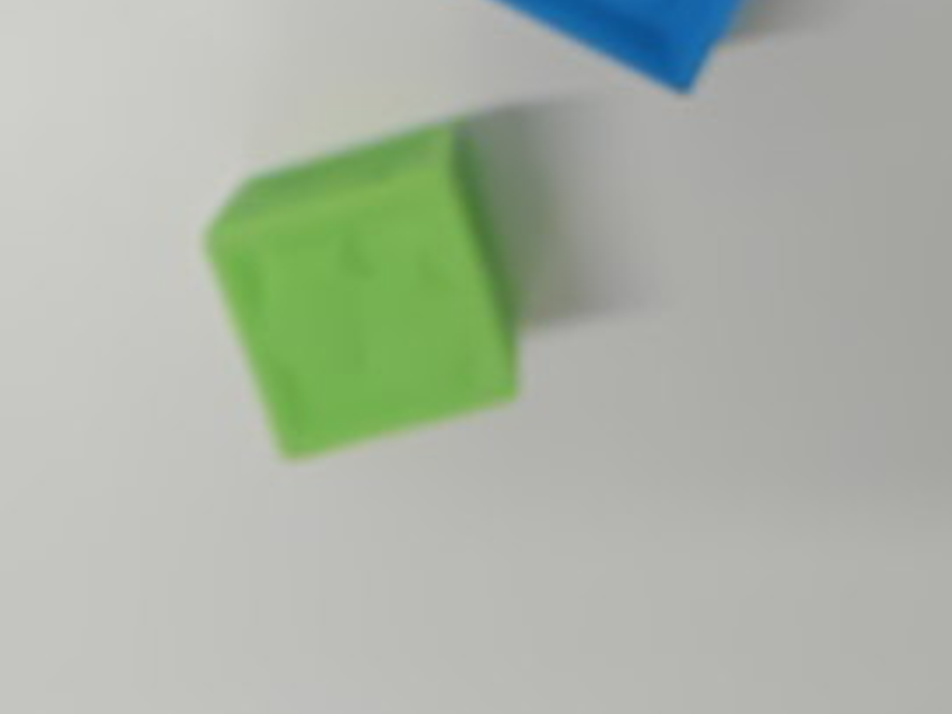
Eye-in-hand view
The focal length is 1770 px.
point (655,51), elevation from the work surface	0.051 m
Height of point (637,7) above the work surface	0.050 m
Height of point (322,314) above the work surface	0.051 m
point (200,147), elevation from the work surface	0.000 m
